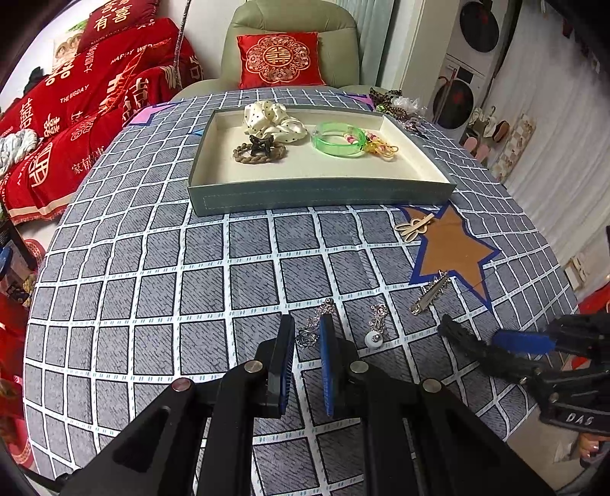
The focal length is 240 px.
In this image, the depth of the spot at (132, 327) is roughly 5.3 inches.
The spot at (387, 79) has a depth from the camera of 42.2 inches.
The spot at (388, 264) lies at a distance from the spot at (349, 224) of about 2.0 inches.
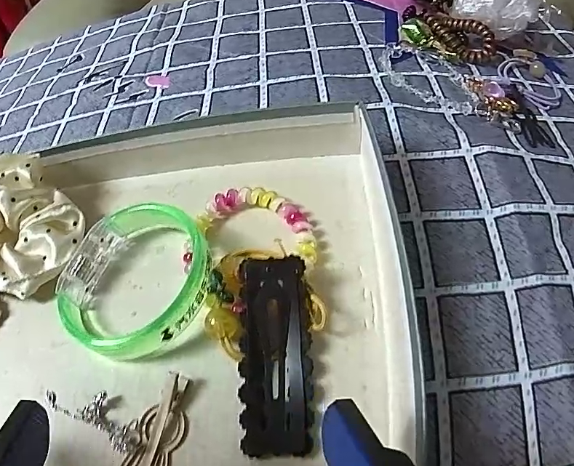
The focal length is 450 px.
In this image, the depth of the spot at (244, 124) is roughly 9.2 inches.
The spot at (41, 32) has a depth from the camera of 25.1 inches.
The spot at (361, 352) lies at a distance from the spot at (165, 187) of about 5.6 inches.
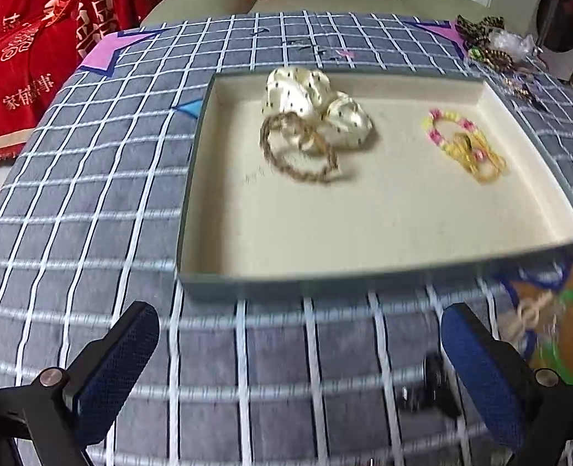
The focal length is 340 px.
In this image, the depth of the spot at (112, 112) is roughly 12.7 inches.
The spot at (152, 203) has a depth from the camera of 9.7 inches.
The spot at (152, 203) lies at a distance from the spot at (557, 187) of about 13.1 inches.
